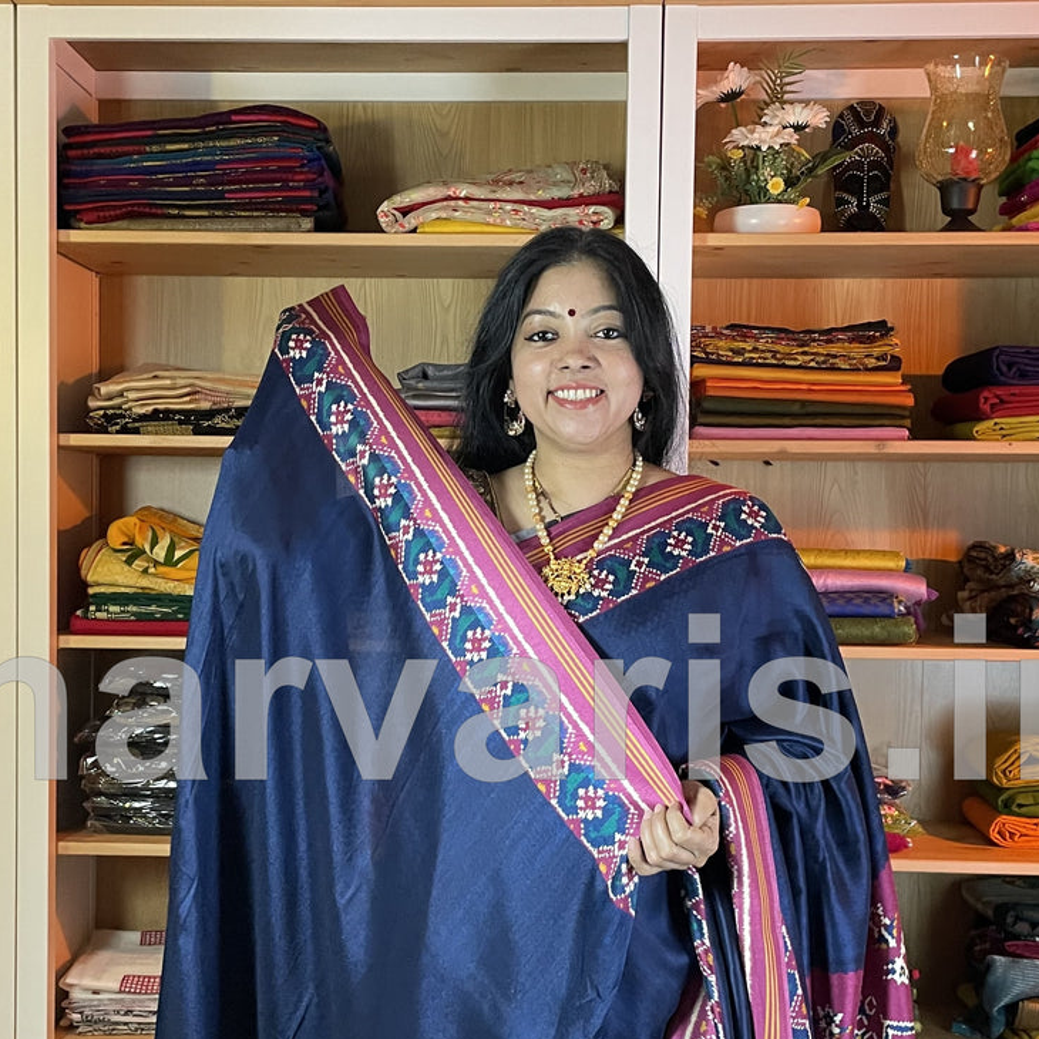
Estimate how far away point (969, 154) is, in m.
2.535
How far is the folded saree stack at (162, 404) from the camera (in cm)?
260.9
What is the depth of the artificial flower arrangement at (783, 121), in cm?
254.3
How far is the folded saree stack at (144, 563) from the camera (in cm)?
259.6
